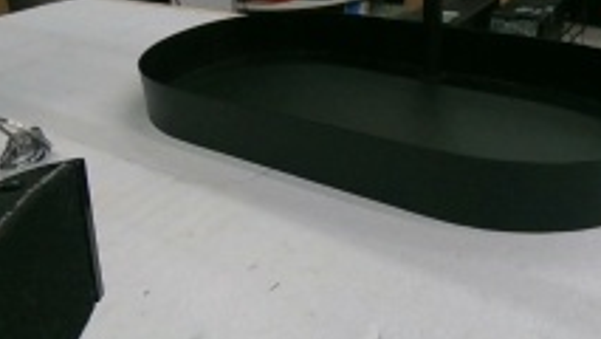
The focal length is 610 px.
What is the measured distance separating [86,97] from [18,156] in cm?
9.0

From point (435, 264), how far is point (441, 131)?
0.357 ft

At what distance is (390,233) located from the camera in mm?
232

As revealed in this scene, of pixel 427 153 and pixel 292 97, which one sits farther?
pixel 292 97

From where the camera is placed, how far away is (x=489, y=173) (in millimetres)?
219

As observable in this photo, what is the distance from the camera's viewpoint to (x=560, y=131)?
29.5cm

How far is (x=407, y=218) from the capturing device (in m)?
0.240

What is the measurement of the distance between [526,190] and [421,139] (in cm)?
8.8

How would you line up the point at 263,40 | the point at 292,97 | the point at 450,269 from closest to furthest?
the point at 450,269 → the point at 292,97 → the point at 263,40

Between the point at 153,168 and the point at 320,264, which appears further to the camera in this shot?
the point at 153,168

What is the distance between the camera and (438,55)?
14.29 inches

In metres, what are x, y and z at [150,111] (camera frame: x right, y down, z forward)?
(-0.081, -0.031, 0.334)

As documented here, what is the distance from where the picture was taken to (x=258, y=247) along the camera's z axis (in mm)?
231

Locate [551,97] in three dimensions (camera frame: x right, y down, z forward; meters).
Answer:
(0.137, -0.039, 0.328)

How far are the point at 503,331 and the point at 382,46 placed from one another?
9.75 inches

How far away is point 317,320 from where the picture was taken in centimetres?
19.3

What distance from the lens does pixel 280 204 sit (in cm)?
25.6

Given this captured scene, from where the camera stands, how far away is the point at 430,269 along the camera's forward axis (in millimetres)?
210

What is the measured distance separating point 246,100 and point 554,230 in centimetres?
19.9

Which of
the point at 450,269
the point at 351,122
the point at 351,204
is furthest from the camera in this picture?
the point at 351,122

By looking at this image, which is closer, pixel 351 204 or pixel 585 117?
pixel 351 204

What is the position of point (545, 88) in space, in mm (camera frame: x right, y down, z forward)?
(137, -45, 337)
